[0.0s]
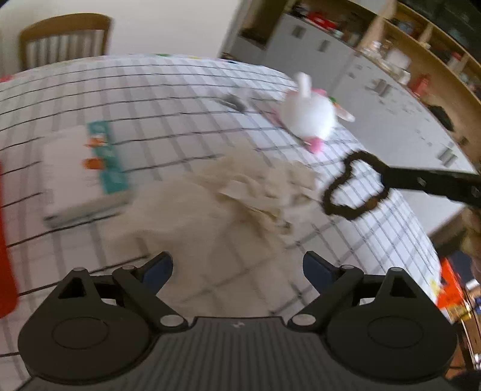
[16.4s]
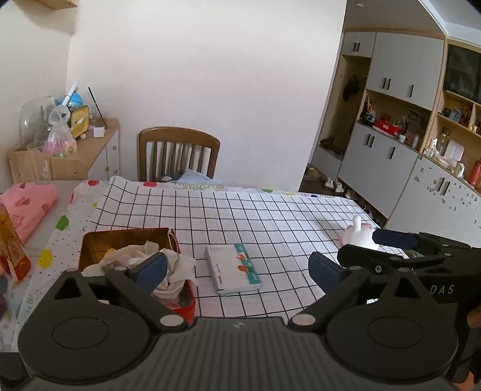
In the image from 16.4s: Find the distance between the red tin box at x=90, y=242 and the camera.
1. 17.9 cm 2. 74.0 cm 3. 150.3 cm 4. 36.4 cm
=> 4
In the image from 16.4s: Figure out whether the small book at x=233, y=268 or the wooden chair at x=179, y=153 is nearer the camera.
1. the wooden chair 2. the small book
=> 2
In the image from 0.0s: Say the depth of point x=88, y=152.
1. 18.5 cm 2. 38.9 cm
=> 1
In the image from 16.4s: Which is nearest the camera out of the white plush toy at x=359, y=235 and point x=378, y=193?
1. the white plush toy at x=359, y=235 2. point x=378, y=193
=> 1
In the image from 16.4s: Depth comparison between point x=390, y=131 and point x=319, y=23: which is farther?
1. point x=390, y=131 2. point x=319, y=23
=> 1
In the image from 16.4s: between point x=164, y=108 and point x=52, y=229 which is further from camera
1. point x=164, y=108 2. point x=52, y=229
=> 1
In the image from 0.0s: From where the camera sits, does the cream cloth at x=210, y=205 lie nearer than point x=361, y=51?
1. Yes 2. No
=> 1
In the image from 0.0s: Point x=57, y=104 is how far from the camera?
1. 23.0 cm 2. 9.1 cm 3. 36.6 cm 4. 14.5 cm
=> 1
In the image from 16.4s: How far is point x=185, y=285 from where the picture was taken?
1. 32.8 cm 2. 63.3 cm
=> 1
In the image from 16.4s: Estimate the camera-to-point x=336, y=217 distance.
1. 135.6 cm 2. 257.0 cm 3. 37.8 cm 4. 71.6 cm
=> 4
